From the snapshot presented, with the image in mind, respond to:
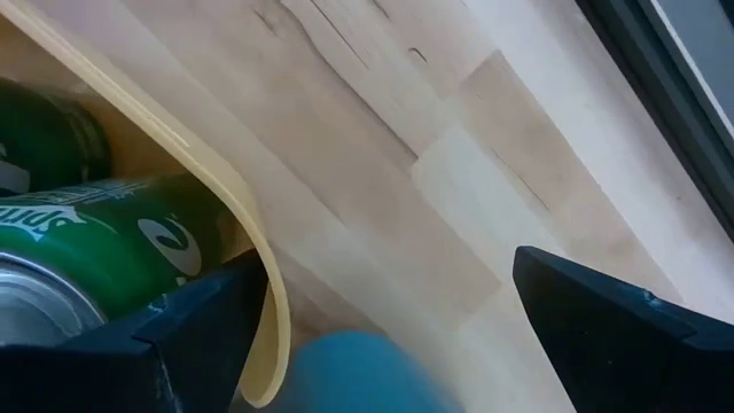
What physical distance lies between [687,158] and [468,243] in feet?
0.50

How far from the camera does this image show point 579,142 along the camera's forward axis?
0.738ft

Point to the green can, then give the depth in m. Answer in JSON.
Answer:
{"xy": [103, 258], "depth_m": 0.092}

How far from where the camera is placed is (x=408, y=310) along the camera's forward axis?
0.22 metres

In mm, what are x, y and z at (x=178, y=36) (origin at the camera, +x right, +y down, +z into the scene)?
(-91, -82, 181)

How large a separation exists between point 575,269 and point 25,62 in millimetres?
230

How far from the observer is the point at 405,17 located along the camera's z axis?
19.7 cm

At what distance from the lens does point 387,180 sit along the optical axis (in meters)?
0.21

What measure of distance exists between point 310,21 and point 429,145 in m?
0.09

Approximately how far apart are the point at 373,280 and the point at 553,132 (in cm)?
13.8

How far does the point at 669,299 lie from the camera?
0.834ft

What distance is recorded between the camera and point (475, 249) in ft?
0.74

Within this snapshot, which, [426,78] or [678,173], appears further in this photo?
[678,173]

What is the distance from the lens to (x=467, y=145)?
21.4 centimetres

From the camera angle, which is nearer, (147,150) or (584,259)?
(147,150)

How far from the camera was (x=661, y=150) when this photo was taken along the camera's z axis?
9.25 inches

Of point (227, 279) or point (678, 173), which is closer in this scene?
point (227, 279)

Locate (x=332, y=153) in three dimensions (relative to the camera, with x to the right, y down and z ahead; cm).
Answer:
(-1.7, -2.7, 20.2)
